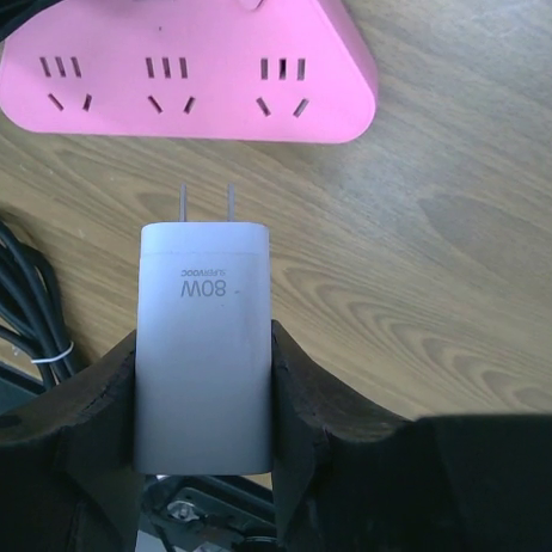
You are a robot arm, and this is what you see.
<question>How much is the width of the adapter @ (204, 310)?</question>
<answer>The adapter @ (204, 310): about 3.0 cm.</answer>
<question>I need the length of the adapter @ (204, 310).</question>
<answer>Around 5.4 cm, longest side.</answer>
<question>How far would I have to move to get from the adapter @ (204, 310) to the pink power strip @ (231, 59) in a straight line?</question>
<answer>That's roughly 9.9 cm.</answer>
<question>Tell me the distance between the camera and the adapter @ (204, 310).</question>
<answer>Roughly 10.4 cm.</answer>
